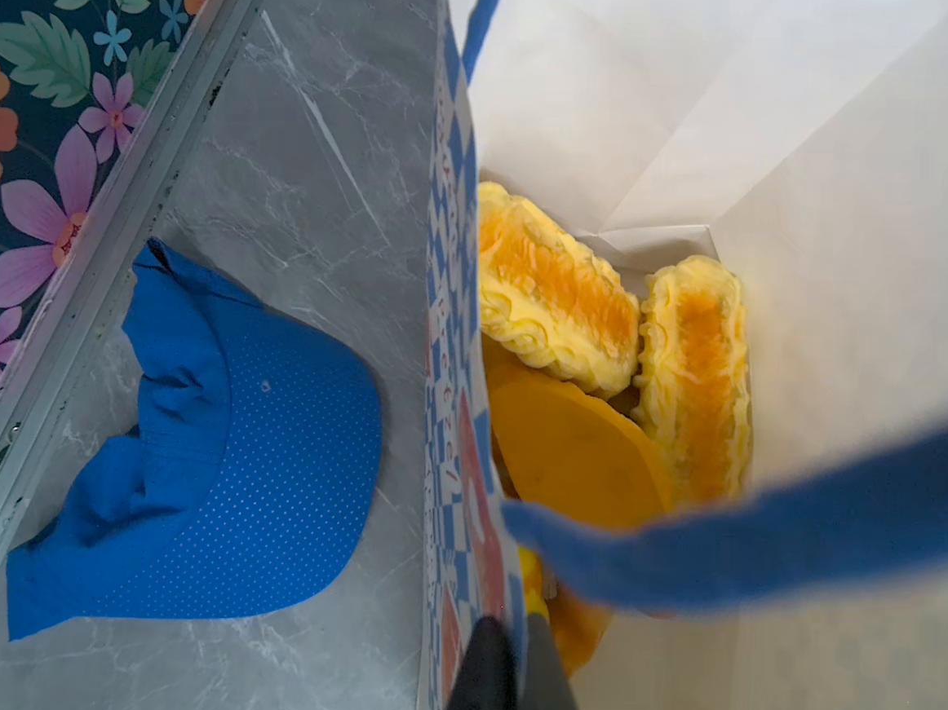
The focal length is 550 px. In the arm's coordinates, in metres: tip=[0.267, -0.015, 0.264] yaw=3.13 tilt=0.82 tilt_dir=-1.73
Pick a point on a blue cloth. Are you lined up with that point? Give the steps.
Blue cloth: pixel (211, 521)
Going straight down, the gripper lands at: (512, 649)
Error right in the image ≈ -0.128 m
Error up in the image ≈ 0.029 m
Image right, in the arm's axes = (cos(yaw), sin(yaw)) = (cos(3.13), sin(3.13)) = (-1.000, 0.012)
Image up, in the arm's axes = (-sin(yaw), cos(yaw)) = (-0.012, -1.000)
Move = error right × image right + error up × image up = -0.128 × (-1.000, 0.012) + 0.029 × (-0.012, -1.000) = (0.128, -0.031) m
New position = tip + move = (0.267, -0.015) + (0.128, -0.031) = (0.395, -0.046) m
Distance to move = √(0.128² + (-0.031)²) = 0.132 m
Lined up (within 0.02 m)? 0.132 ≥ 0.02, so no
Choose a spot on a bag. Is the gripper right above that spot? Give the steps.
Bag: pixel (907, 99)
Going straight down, the gripper lands at: (512, 649)
Error right in the image ≈ 0.135 m
Error up in the image ≈ 0.145 m
Image right, in the arm's axes = (cos(yaw), sin(yaw)) = (cos(3.13), sin(3.13)) = (-1.000, 0.012)
Image up, in the arm's axes = (-sin(yaw), cos(yaw)) = (-0.012, -1.000)
Move = error right × image right + error up × image up = 0.135 × (-1.000, 0.012) + 0.145 × (-0.012, -1.000) = (-0.137, -0.143) m
New position = tip + move = (0.267, -0.015) + (-0.137, -0.143) = (0.130, -0.158) m
Distance to move = √((-0.137)² + (-0.143)²) = 0.198 m
Lined up (within 0.02 m)? 0.198 ≥ 0.02, so no
